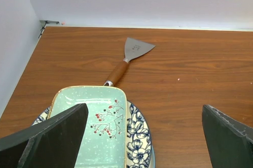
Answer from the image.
the blue floral plate located at (x=138, y=144) depth value = 0.35 m
remaining stroke from the fingertips to the wooden handle located at (x=118, y=72) = 0.25 m
sideways move to the blue floral plate located at (x=138, y=144) = 0.02 m left
